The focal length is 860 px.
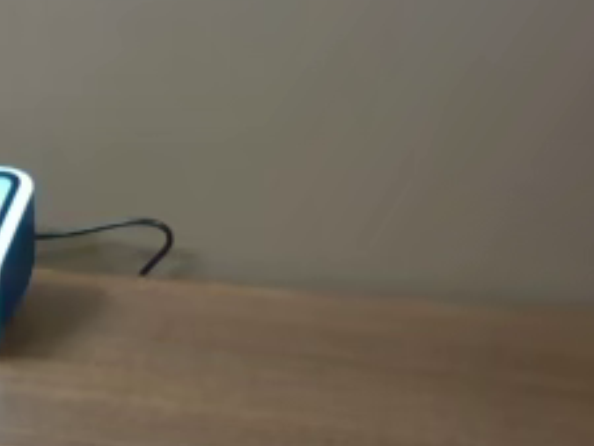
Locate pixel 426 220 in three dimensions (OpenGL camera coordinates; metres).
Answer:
(0.084, 0.000, -0.625)

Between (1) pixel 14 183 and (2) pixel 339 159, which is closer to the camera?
(1) pixel 14 183

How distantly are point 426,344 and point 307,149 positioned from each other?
0.152m

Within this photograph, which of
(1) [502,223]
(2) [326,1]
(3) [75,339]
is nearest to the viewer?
(3) [75,339]

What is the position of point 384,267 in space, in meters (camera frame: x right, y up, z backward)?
(0.058, -0.033, -0.636)

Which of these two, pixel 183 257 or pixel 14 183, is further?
pixel 183 257

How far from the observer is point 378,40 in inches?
22.98

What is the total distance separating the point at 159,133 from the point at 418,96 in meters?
0.171

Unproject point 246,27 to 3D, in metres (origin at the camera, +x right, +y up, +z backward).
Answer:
(-0.035, 0.127, -0.581)

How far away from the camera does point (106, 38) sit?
1.910ft

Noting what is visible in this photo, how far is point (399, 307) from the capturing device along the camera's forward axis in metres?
0.610

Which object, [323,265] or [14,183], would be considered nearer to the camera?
[14,183]

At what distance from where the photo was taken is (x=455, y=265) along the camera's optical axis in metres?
0.635

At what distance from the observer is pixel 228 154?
60.9 centimetres

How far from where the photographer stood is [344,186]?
616 mm

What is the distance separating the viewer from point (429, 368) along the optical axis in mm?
534

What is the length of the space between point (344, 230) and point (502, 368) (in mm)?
146

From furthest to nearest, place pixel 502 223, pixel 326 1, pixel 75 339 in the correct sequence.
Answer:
pixel 502 223 > pixel 326 1 > pixel 75 339

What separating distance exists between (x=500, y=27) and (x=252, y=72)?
0.499 ft

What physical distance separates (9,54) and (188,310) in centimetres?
21.9

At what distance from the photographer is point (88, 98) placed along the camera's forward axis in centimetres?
59.6

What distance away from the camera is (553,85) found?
59.3cm

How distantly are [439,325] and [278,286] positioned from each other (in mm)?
118
